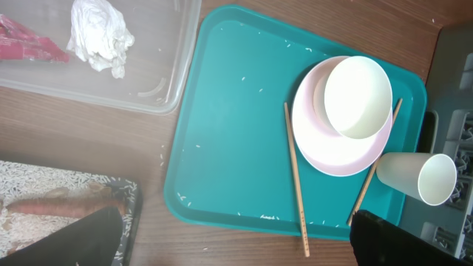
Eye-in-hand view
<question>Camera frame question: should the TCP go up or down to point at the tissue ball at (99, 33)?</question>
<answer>Up</answer>
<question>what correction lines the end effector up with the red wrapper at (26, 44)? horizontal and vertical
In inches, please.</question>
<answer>Left by 8.6 inches / up by 1.8 inches</answer>
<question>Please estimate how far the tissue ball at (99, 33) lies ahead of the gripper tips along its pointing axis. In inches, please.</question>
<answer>8.0 inches</answer>
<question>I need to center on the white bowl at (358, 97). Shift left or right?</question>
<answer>Right</answer>
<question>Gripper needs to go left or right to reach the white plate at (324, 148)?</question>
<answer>Right</answer>
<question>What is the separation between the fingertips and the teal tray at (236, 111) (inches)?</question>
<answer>10.2 inches</answer>
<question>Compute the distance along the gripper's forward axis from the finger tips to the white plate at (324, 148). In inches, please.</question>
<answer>10.4 inches</answer>
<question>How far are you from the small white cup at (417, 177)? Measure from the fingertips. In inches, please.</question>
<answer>14.0 inches</answer>
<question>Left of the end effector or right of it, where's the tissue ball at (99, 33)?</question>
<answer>Left</answer>
